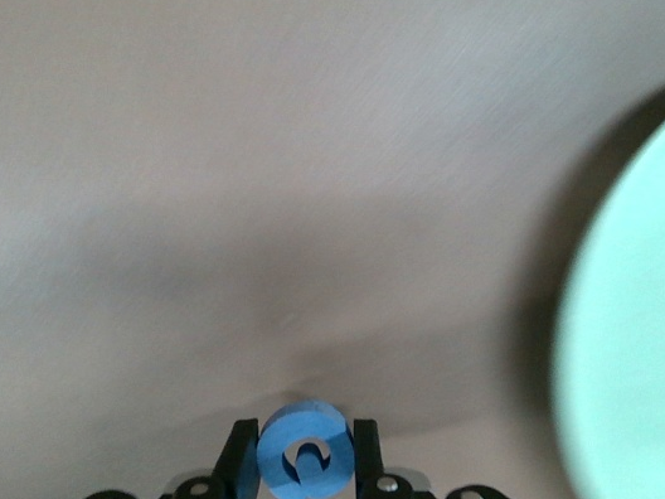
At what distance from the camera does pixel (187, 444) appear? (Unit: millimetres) 179
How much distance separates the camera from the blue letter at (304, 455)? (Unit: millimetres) 144
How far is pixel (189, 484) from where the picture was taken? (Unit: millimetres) 116
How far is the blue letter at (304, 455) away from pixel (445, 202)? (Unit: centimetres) 9.3
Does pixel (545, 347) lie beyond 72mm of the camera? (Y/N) Y.
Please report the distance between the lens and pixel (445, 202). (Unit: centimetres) 16.5
